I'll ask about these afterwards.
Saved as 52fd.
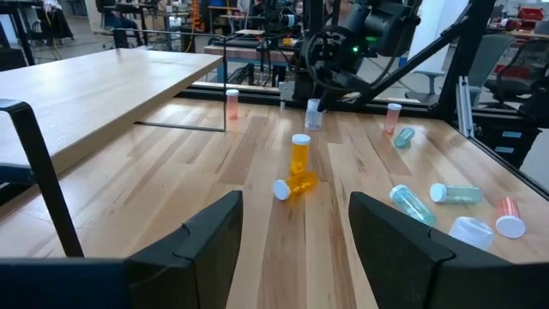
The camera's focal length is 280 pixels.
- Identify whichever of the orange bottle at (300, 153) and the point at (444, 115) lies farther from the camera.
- the point at (444, 115)
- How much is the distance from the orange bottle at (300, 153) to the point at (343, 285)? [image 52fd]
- 20.1 cm
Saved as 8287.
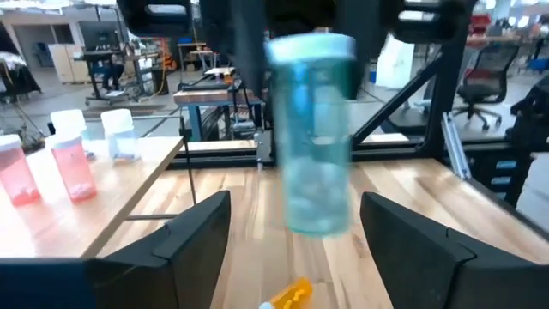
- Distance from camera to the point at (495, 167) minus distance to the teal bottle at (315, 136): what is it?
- 58.1 cm
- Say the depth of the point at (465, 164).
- 58.7 cm
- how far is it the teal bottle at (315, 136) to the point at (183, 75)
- 584.8 cm
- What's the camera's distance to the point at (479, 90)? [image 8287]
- 336.4 cm
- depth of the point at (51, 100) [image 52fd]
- 23.6 cm
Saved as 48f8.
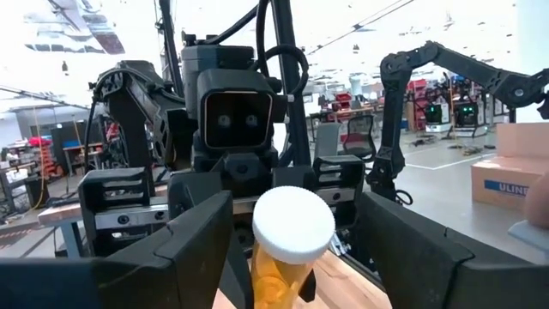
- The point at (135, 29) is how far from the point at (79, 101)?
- 161.3 cm
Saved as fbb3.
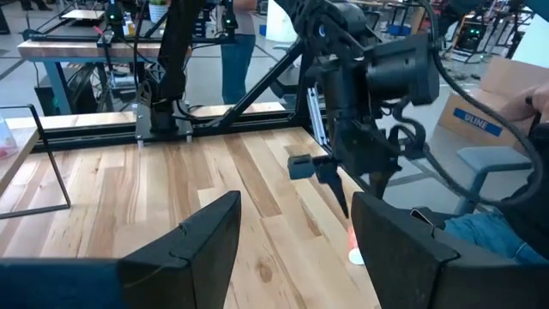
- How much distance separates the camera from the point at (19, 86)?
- 273.1 cm
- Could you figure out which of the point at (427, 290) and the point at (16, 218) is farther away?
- the point at (16, 218)
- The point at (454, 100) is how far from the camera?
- 307.5 cm
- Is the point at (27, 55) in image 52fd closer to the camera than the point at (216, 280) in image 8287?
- no
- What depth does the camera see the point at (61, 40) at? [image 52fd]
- 435.7 cm
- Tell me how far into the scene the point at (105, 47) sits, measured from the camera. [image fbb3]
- 141.9 cm
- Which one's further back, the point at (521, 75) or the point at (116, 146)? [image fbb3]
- the point at (521, 75)
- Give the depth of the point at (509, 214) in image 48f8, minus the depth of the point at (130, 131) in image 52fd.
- 201.6 cm
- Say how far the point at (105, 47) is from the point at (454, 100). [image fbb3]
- 330.8 cm
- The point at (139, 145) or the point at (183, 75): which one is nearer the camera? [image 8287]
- the point at (139, 145)
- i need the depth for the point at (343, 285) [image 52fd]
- 26.5 cm
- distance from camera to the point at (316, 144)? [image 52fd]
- 54.5 cm
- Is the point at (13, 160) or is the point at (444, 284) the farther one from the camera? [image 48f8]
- the point at (13, 160)
